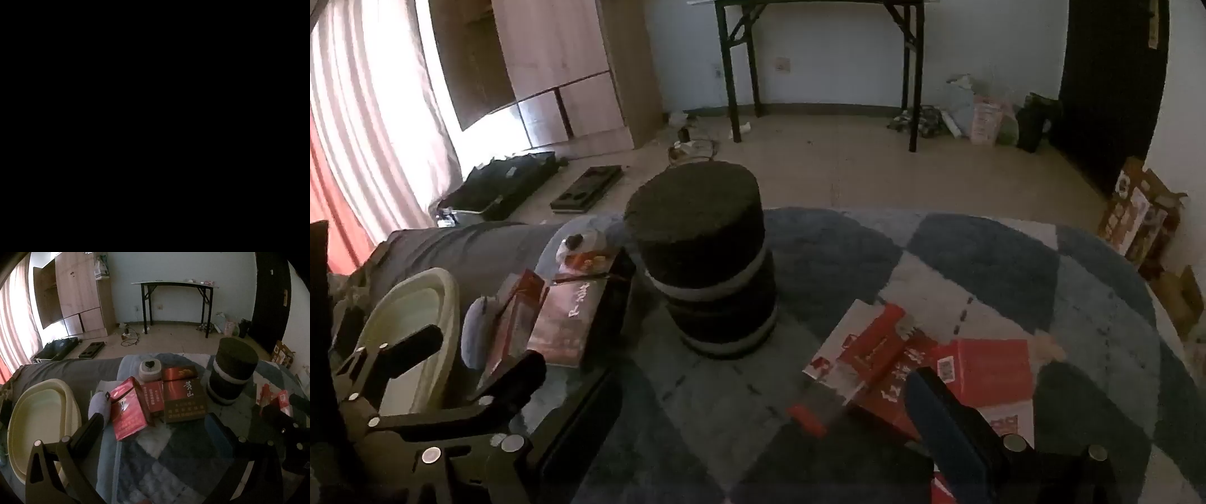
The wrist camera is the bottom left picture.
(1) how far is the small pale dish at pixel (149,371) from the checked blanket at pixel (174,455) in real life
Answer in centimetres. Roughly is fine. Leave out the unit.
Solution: 15
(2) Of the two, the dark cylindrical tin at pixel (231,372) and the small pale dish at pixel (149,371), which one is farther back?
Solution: small pale dish
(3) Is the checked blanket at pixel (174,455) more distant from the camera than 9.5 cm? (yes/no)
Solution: yes
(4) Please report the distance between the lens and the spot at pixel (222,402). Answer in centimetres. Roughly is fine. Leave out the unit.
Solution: 19
